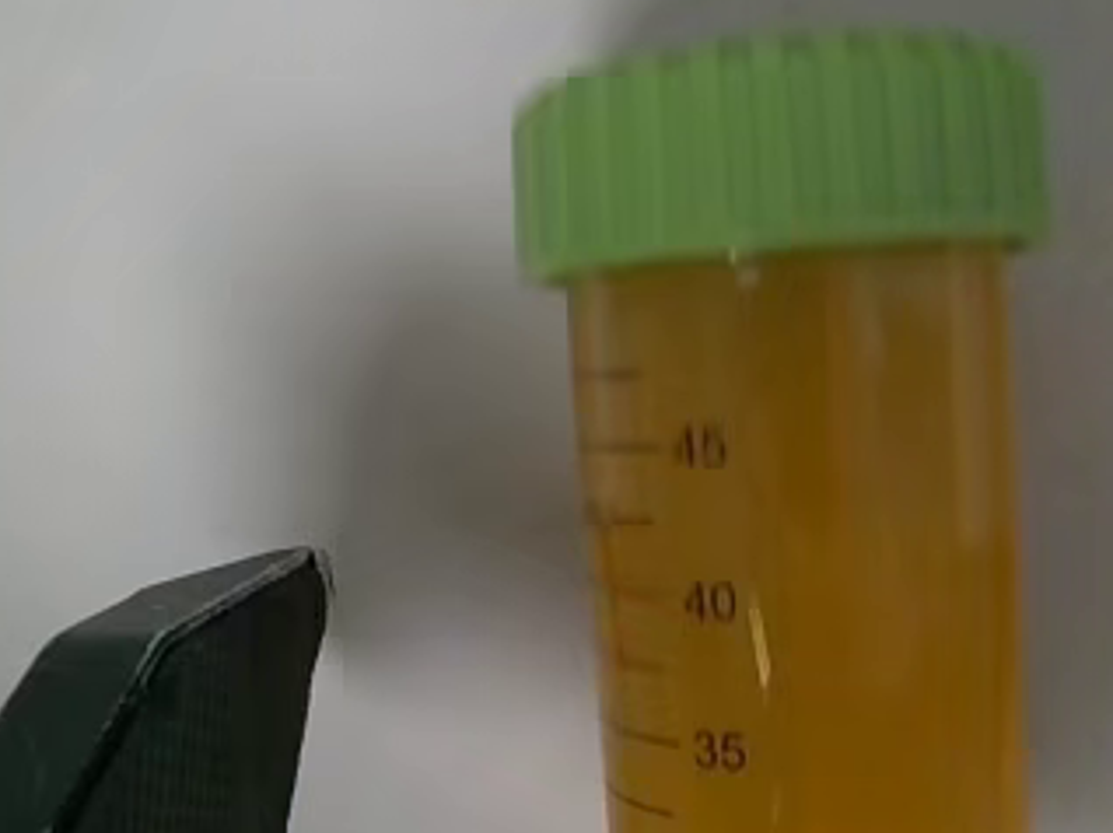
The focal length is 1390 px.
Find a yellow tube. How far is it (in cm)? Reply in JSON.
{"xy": [792, 418], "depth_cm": 8.4}
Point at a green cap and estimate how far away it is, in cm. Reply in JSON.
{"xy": [831, 138], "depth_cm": 8.0}
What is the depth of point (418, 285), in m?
0.108
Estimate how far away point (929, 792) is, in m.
0.089
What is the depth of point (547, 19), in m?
0.106
